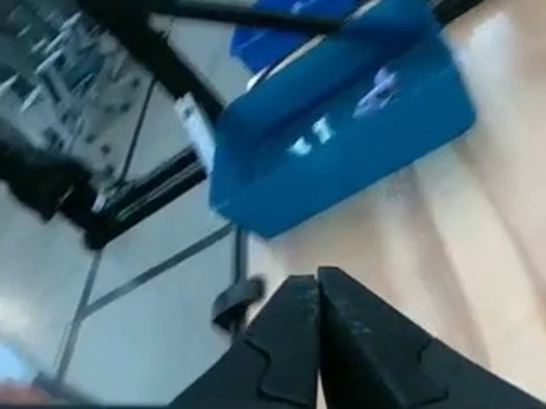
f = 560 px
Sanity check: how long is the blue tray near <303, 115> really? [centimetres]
~27.0 centimetres
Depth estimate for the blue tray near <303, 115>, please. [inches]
~25.3 inches
